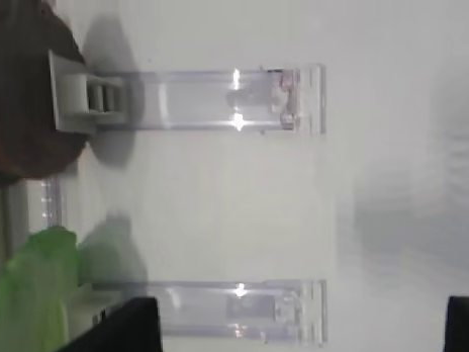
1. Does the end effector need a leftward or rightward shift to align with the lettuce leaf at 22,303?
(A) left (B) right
A
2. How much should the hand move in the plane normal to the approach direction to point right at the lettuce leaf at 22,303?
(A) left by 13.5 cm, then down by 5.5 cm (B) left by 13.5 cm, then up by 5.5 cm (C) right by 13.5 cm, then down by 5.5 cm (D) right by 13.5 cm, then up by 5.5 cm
A
